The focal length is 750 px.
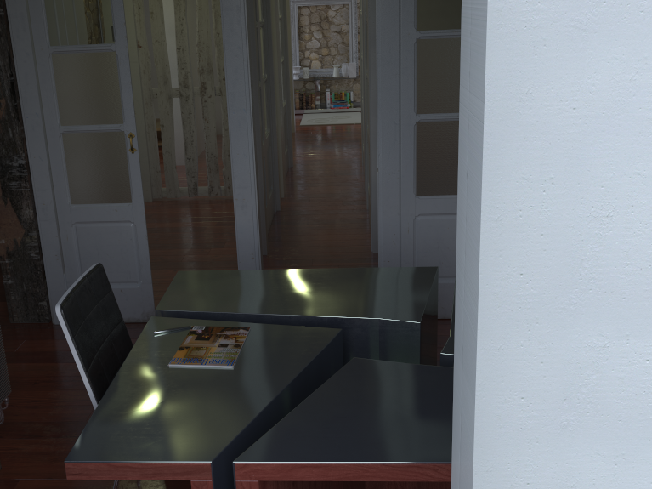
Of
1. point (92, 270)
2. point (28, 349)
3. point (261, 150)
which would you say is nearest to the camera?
point (92, 270)

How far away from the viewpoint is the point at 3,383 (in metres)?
3.03

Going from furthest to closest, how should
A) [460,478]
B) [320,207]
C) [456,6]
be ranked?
1. [320,207]
2. [456,6]
3. [460,478]

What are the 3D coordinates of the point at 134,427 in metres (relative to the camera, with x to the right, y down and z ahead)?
(-0.55, 0.52, 2.14)

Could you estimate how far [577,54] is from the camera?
1.12 metres

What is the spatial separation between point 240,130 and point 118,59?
0.75 m

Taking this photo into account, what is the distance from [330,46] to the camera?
12.1 metres

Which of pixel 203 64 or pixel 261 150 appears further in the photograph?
pixel 203 64

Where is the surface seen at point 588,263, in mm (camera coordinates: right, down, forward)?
(418, 29, 1222)

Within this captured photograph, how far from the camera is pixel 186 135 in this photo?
696 cm

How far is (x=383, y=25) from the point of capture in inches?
152

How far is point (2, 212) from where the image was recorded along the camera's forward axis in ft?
14.0

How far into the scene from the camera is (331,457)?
1986 millimetres

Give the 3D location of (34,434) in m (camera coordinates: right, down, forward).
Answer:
(-1.30, 0.85, 3.32)

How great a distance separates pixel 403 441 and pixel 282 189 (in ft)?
17.0

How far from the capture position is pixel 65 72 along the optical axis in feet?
13.1

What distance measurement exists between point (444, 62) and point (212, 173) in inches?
140

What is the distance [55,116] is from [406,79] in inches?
75.6

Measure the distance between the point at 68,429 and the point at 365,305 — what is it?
1.50 meters

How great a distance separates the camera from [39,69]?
3.98 meters

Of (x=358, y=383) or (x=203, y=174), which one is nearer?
(x=358, y=383)

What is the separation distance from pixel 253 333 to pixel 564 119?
69.1 inches

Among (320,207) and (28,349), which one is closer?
(28,349)
